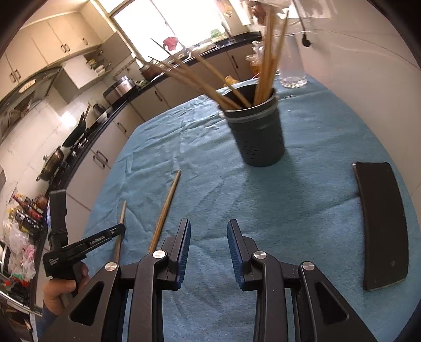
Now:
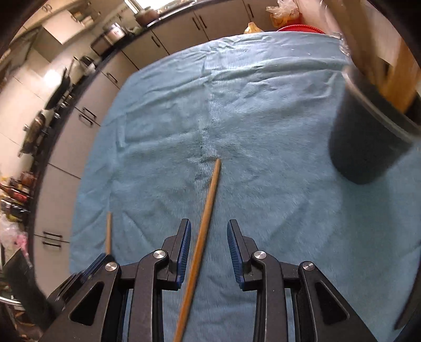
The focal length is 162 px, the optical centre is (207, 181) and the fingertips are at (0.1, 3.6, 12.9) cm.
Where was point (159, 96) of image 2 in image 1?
[154, 142]
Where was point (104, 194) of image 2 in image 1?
[114, 201]
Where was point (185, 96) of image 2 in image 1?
[169, 140]
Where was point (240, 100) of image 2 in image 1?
[197, 139]
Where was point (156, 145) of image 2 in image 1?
[149, 169]
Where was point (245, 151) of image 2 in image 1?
[194, 165]
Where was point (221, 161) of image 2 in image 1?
[181, 172]
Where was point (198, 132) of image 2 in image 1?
[172, 159]
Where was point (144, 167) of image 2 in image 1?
[142, 181]
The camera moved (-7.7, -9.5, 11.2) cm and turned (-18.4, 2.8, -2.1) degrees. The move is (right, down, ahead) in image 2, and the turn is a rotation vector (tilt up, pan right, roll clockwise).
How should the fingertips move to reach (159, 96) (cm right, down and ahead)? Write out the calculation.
Same point in image 1: (154, 142)
Lens distortion: too large to triangulate
Depth ≈ 26.7 cm
Right of the camera ≈ -9.2 cm
Down from the camera ≈ -16.2 cm
From the fingertips = (right, down, depth) - fingertips = (-9.2, -16.2, 26.7) - (0.1, 3.6, 12.9) = (-9.3, -19.8, 13.8) cm
Is that point where the fingertips would close? no
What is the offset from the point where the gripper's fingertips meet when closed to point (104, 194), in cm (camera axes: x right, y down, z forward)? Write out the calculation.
Same point in image 1: (114, 201)
Lens distortion: significant, but it mostly cancels in the depth
Corrected for the turn = (114, 201) rotated by (18.4, -2.8, 2.1) degrees = (102, 144)
Parallax in y = 144 - 194 = -50 px
Pixels from centre = 144 - 181 = -37 px
Depth = (focal length × move down - pixels from centre × move ahead) / parallax = (162 × (-9.5) - (-37) × 11.2) / (-50) = (-1539 - (-414.4)) / (-50) = -1124.6 / (-50) = 22.5 cm
Right of the camera ≈ -16.8 cm
Down from the camera ≈ 2.1 cm
From the fingertips = (right, down, depth) - fingertips = (-16.8, 2.1, 22.5) - (0.1, 3.6, 12.9) = (-16.9, -1.5, 9.6) cm
Is that point where the fingertips would close? no
